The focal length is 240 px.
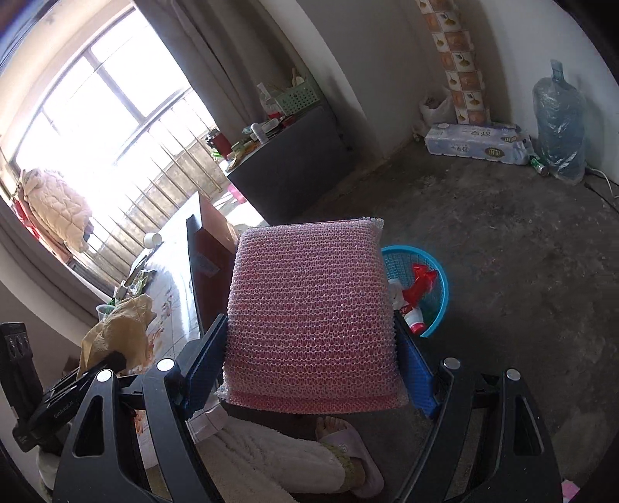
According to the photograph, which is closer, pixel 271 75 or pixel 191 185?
pixel 271 75

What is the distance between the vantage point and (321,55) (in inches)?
31.84

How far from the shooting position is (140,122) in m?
1.561

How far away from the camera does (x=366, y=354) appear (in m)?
0.090

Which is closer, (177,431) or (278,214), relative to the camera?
(177,431)

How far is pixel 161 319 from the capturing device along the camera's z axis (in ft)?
1.227

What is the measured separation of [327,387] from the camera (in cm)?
8.8

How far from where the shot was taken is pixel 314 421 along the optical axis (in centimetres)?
58.5

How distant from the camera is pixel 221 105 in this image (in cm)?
103.7

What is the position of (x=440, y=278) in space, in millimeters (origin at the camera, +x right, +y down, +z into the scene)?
(278, 46, 439)

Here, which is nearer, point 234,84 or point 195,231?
point 195,231

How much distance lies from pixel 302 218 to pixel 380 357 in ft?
3.729

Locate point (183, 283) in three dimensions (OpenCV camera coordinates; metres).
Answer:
(-0.232, 0.053, 0.405)

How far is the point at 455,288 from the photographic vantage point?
599 mm

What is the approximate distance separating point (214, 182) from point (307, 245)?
7.851ft

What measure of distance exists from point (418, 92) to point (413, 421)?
4.879 feet

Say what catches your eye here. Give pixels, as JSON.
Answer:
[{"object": "blue mesh basket", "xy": [437, 286]}]

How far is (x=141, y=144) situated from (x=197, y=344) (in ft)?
7.893
